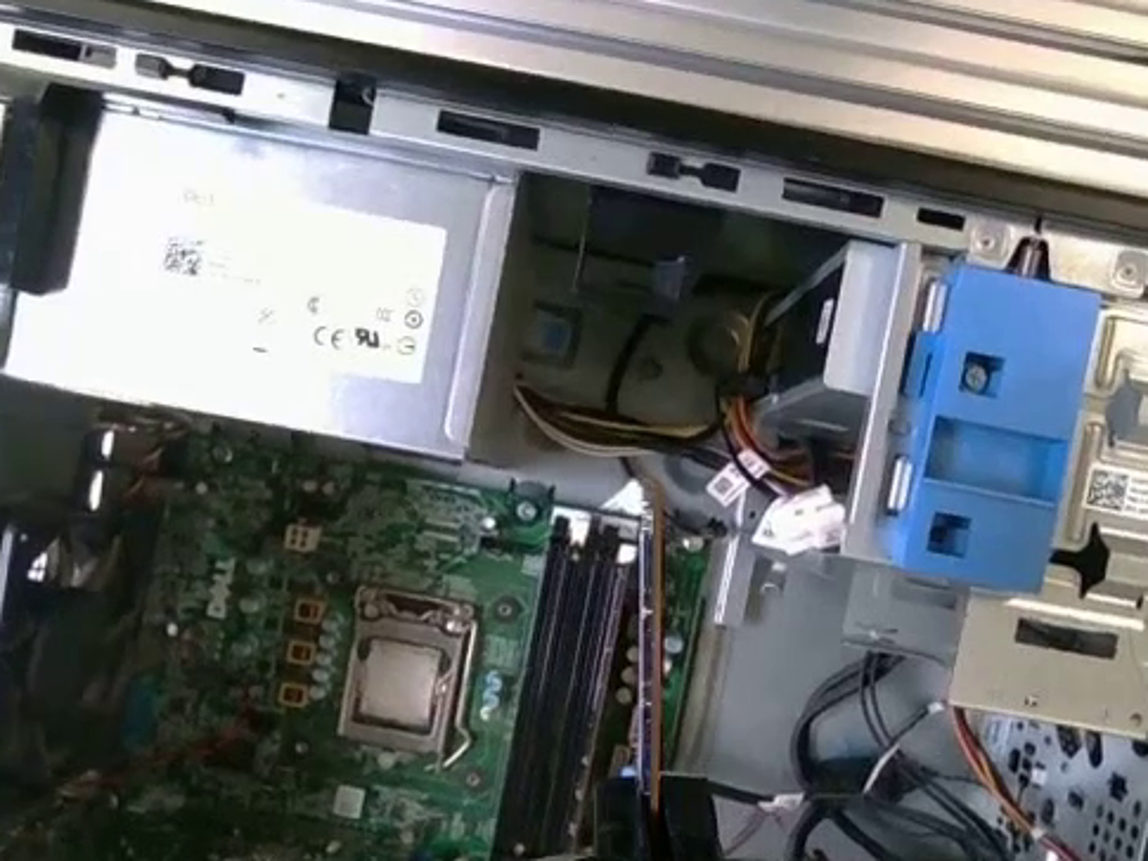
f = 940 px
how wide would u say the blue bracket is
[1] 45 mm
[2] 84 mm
[1]
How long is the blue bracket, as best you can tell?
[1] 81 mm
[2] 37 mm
[1]
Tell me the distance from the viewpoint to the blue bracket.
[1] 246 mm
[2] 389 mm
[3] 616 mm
[1]
